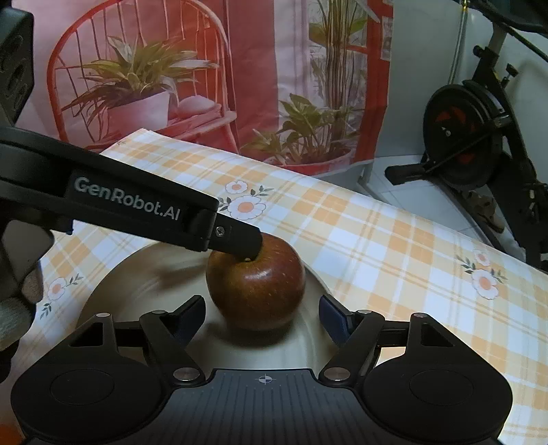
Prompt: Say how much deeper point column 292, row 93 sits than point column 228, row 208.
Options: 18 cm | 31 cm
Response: 31 cm

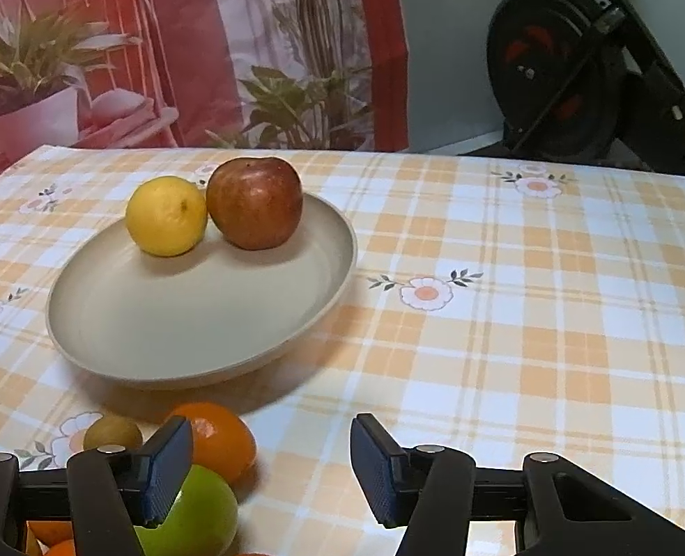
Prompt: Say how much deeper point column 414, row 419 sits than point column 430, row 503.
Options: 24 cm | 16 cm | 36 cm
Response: 16 cm

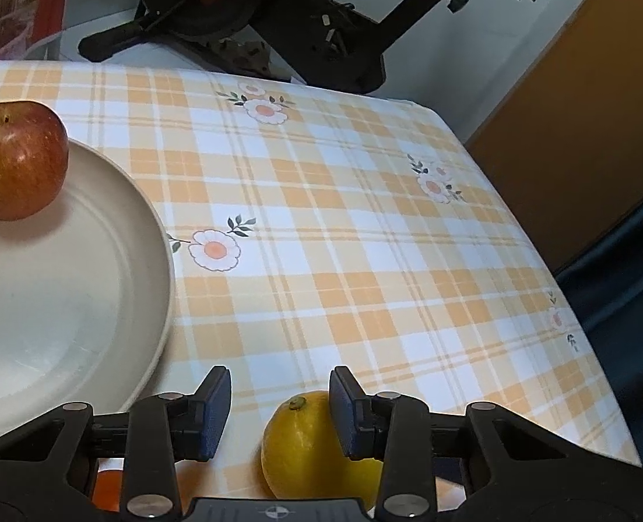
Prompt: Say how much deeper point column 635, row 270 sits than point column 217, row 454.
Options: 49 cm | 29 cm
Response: 49 cm

